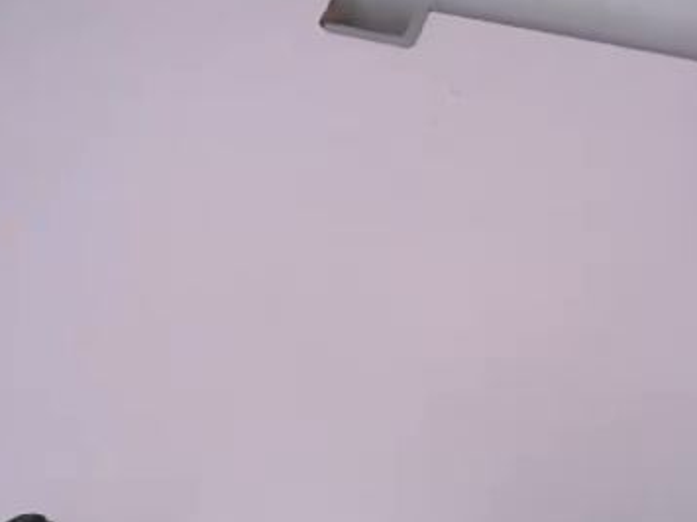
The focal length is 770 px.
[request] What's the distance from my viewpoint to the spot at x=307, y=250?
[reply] Close to 41.5 centimeters.
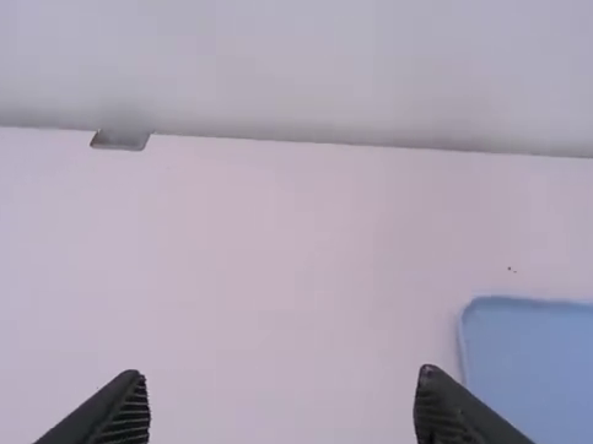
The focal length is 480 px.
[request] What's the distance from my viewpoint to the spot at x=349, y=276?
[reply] Close to 43.2 centimeters.
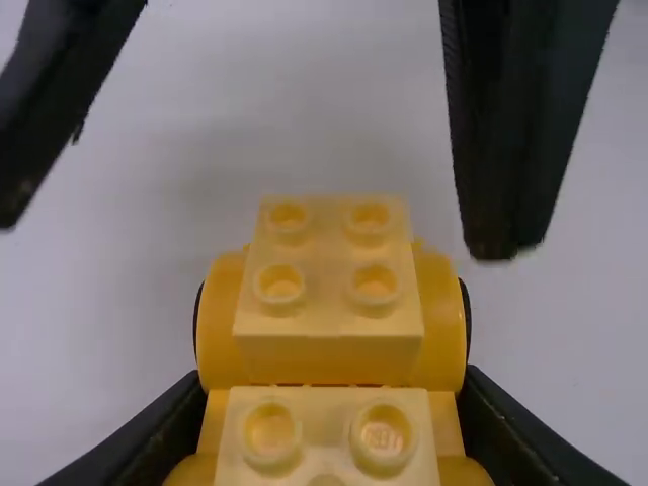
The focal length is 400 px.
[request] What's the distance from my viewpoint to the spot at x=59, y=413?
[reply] Close to 10.1 centimeters.
